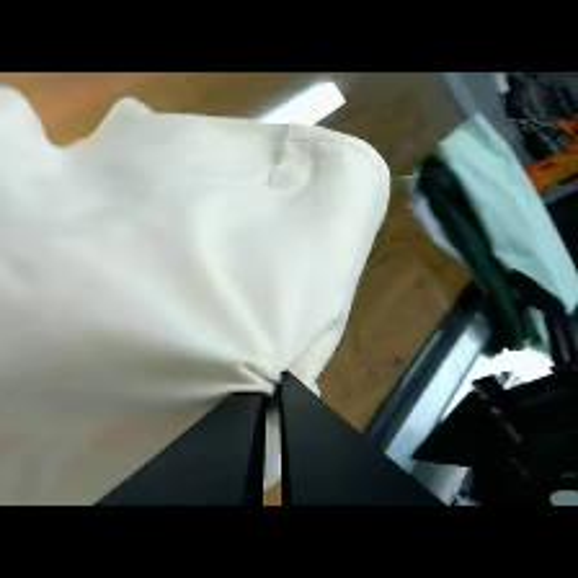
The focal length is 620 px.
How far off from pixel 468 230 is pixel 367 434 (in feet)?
1.11

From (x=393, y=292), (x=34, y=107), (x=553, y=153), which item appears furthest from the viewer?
(x=553, y=153)

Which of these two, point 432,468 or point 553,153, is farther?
point 553,153

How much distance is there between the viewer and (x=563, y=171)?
2486 mm

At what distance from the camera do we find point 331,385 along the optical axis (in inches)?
28.69

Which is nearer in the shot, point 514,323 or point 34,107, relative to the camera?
point 34,107

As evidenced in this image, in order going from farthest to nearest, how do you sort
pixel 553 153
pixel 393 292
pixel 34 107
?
pixel 553 153 > pixel 393 292 > pixel 34 107

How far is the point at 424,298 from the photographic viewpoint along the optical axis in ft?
2.87

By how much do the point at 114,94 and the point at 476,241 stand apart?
531 mm

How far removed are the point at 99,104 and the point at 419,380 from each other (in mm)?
513

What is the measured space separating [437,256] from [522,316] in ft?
0.50

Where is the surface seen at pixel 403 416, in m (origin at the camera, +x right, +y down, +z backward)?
(0.167, 0.146, -0.771)

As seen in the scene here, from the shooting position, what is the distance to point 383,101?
0.94m

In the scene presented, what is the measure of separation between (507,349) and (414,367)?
20.8 cm

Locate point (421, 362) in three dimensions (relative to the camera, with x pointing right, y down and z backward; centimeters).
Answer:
(20.4, 8.5, -83.1)

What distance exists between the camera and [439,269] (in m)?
0.91

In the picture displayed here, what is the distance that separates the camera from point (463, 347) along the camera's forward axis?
34.55 inches

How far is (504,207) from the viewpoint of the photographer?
0.90 meters

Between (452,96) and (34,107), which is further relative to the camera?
(452,96)

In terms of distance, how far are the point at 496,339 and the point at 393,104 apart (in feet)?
1.28

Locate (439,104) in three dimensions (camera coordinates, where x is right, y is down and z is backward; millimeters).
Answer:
(282, -322, -1023)

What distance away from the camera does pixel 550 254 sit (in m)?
0.94

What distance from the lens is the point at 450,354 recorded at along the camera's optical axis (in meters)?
0.86
